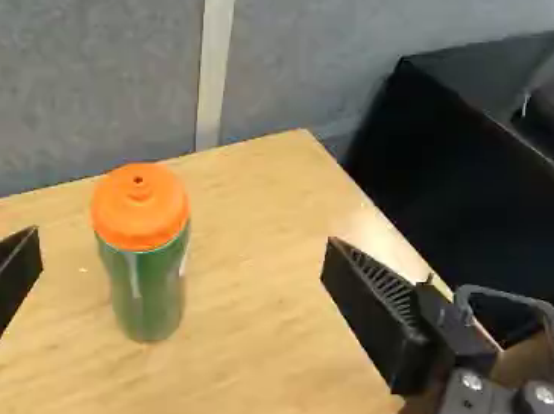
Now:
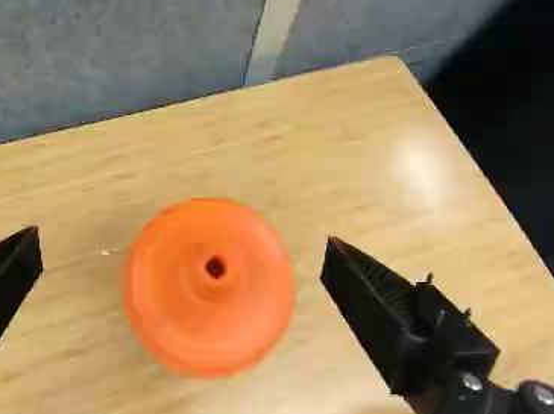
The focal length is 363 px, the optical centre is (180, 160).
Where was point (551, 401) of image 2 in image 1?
on the gripper
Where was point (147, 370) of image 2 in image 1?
[114, 358]
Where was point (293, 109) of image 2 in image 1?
[230, 165]
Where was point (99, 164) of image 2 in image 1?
[80, 208]
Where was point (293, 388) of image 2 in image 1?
[234, 365]
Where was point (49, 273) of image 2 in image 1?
[36, 288]
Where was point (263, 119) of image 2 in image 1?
[207, 172]
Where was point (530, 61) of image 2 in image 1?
[405, 127]
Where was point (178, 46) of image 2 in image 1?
[140, 121]
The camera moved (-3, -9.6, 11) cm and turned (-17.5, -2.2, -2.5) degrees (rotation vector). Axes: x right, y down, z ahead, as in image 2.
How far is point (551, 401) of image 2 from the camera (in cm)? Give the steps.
Match in image 1: it moves with the camera, so can't triangulate
Depth by eye ~ 9.4 cm
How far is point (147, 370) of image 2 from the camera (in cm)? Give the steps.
Match in image 1: (114, 358)
Lens distortion: small
Corrected for the turn = (114, 358) rotated by (17.5, 2.2, 2.5) degrees = (129, 228)
Shift in y = 228 - 370 = -142 px
Pixels from centre = 228 - 160 = 68 px
Depth = (focal length * move down - pixels from centre * move ahead) / shift = (363 * (-9.6) - 68 * 11) / (-142) = (-3484.8 - 748) / (-142) = -4232.8 / (-142) = 29.8 cm
